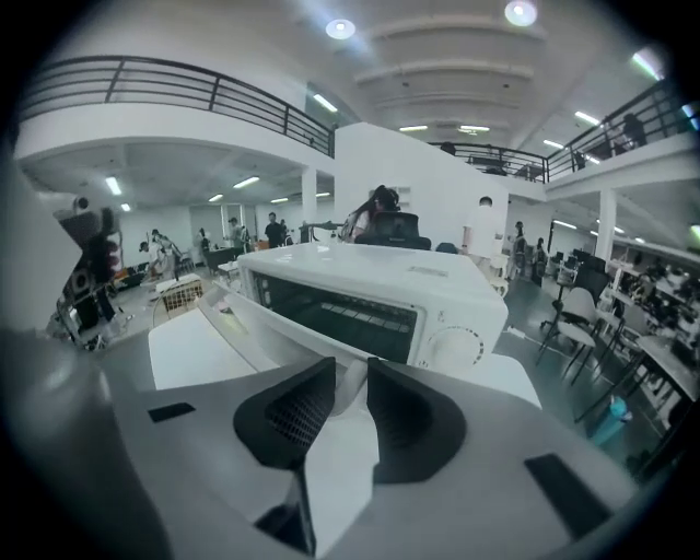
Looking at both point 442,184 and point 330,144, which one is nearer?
point 442,184

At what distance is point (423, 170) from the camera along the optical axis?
270.8cm

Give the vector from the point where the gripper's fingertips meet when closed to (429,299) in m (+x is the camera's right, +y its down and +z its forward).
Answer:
(0.077, -0.034, 0.033)

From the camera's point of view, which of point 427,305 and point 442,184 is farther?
point 442,184

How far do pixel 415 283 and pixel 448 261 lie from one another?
15.0cm

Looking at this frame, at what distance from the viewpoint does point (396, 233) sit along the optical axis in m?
1.002

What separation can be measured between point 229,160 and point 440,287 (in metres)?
3.935

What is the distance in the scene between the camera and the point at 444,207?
2757 millimetres

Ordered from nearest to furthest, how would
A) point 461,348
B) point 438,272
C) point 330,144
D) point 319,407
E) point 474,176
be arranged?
point 319,407 → point 461,348 → point 438,272 → point 474,176 → point 330,144

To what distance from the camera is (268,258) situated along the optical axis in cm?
26.2

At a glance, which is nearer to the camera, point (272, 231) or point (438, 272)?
point (438, 272)

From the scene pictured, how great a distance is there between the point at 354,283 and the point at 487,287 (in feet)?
0.475

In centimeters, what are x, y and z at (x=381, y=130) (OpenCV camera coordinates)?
(64.0, -314.6, 278.2)

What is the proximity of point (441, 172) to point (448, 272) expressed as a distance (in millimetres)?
3515

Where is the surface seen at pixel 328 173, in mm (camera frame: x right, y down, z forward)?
(-540, -2522, 3548)

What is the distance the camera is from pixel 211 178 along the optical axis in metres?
2.750

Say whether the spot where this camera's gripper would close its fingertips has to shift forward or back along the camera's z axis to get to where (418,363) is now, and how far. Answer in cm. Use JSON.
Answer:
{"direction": "forward", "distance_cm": 4.6}

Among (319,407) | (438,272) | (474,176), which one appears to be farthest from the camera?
(474,176)

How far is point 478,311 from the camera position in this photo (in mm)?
119

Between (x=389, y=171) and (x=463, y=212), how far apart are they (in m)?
1.667

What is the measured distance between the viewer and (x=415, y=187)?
287.1cm

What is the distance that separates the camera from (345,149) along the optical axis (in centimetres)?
321.5

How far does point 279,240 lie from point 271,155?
2130 mm

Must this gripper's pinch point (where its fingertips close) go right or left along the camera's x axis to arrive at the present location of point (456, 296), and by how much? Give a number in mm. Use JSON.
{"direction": "right", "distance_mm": 99}

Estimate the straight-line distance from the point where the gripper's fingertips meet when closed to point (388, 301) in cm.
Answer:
7.3

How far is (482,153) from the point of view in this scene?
296.4 centimetres

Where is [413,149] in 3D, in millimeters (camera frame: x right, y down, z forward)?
(1248, -2563, 2659)
